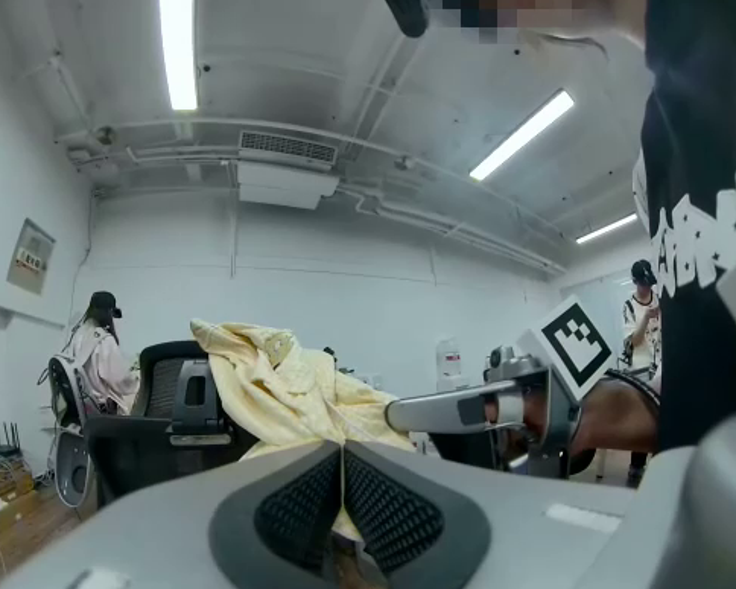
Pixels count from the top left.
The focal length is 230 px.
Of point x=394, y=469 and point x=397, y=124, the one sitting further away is point x=397, y=124.
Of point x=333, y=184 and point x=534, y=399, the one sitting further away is point x=333, y=184.
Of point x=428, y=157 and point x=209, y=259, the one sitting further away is point x=428, y=157.
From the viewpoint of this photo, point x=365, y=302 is 8.9 ft away.
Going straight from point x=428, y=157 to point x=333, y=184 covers 4.5 ft.
